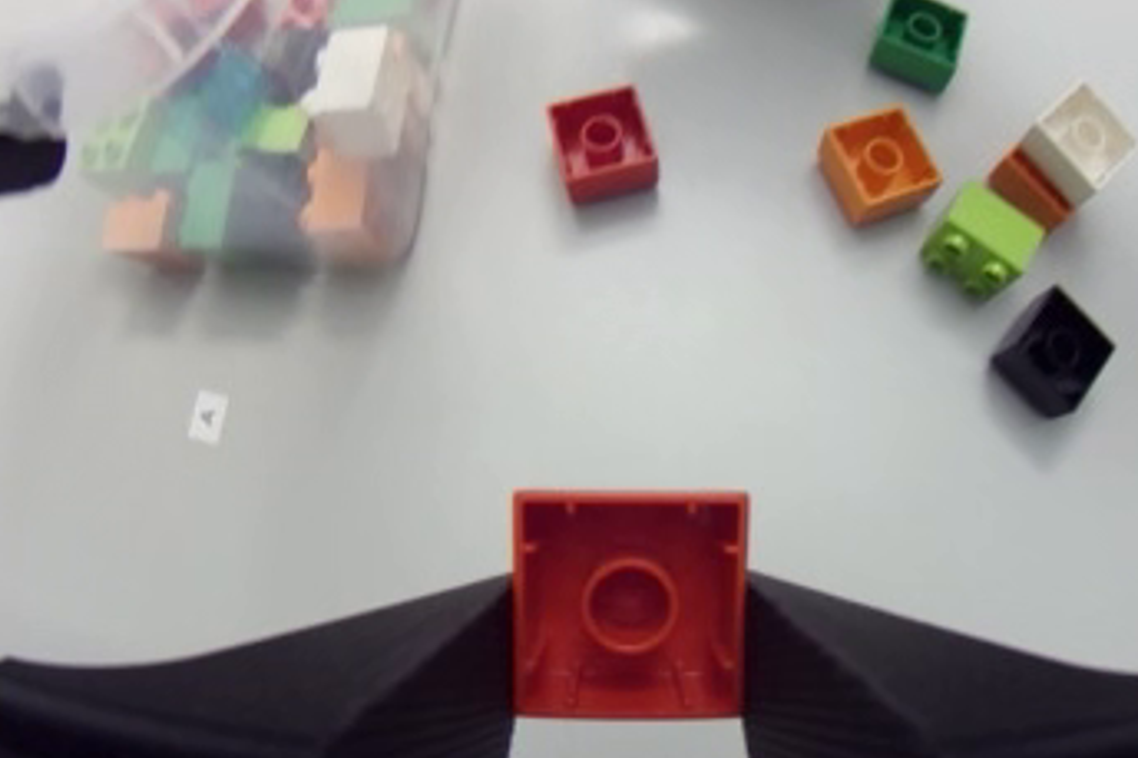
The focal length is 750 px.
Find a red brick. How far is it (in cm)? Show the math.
Position in the image: (630, 597)
Opposite edges: (626, 720), (630, 495)
Apparent size = √((630 - 626)² + (720 - 495)²) = 225 px
Real size ≈ 3.2 cm
Depth = focal length × real size / apparent size = 750 × 3.2 / 225 = 10.7 cm
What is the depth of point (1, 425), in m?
0.257
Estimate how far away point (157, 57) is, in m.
0.090
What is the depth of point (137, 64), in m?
0.089
